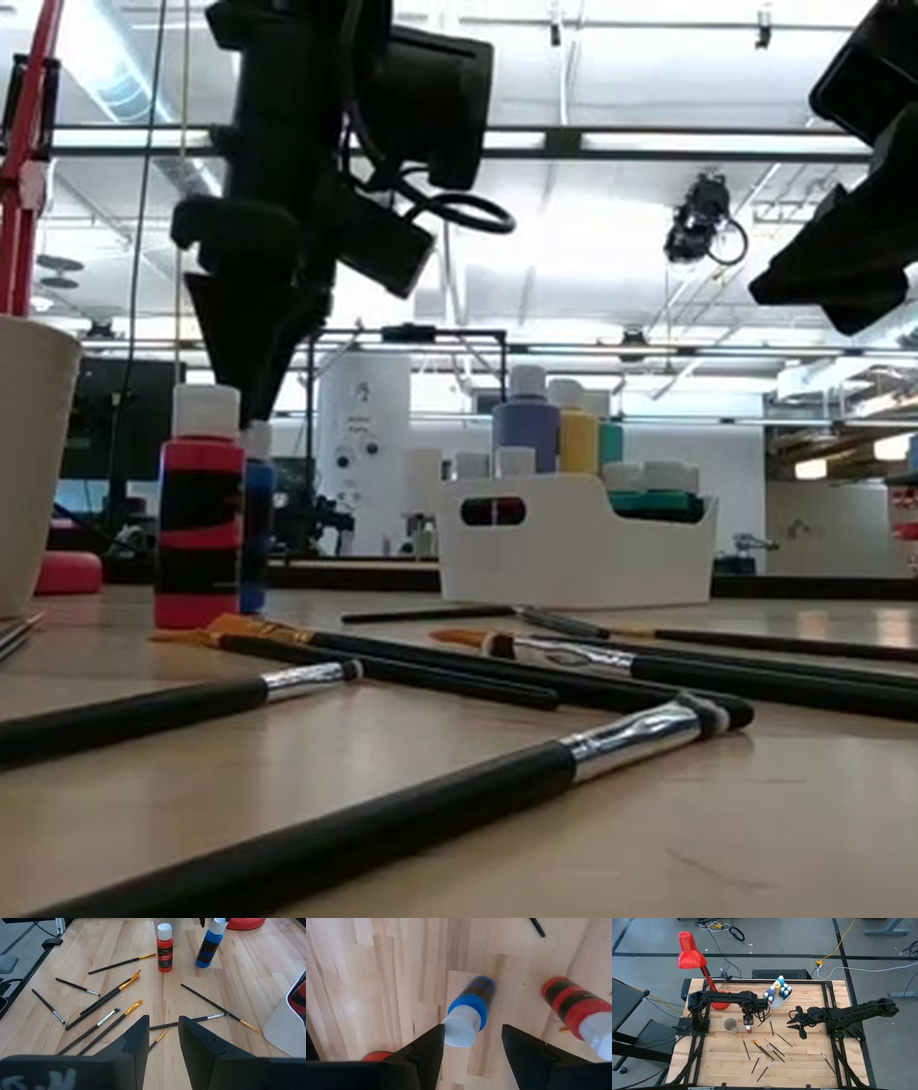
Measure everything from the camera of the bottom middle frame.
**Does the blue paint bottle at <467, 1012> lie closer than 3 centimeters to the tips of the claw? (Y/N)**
Y

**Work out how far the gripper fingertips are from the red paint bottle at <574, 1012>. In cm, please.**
8.3 centimeters

